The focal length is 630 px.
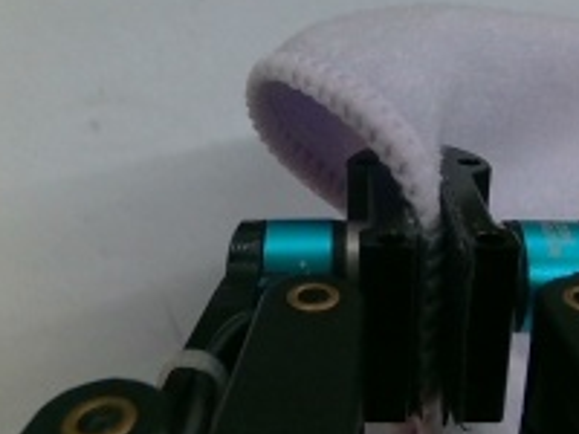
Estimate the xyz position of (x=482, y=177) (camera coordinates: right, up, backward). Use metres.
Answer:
(0.031, 0.006, -0.098)

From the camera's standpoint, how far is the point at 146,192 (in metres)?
0.17

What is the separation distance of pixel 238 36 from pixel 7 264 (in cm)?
9.9

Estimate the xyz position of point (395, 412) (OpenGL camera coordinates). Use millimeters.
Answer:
(14, -26, -85)

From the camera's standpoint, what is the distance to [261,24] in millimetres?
209

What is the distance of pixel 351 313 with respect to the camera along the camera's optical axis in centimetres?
7.1

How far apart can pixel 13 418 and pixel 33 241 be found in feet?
0.14

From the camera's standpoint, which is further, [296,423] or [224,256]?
[224,256]

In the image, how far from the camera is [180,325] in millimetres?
155

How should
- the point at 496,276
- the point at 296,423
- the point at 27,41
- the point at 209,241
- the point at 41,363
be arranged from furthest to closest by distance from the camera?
the point at 27,41 → the point at 209,241 → the point at 41,363 → the point at 496,276 → the point at 296,423

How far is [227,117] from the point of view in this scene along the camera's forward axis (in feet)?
0.62

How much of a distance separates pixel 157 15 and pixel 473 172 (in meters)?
0.14

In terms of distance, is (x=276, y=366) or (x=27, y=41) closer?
(x=276, y=366)

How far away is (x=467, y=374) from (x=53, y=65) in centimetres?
15.3

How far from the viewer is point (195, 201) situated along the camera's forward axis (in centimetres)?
17.2

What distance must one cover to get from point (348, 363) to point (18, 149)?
0.14 metres

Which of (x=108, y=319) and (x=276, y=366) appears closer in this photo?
(x=276, y=366)

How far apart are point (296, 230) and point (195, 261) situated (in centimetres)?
8.0

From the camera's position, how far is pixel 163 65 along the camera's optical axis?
19.3 cm

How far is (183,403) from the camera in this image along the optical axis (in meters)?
0.06

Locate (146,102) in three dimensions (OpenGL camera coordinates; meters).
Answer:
(-0.041, 0.033, -0.185)

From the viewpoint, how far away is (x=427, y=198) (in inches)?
3.66

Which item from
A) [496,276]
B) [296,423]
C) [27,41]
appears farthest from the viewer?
[27,41]
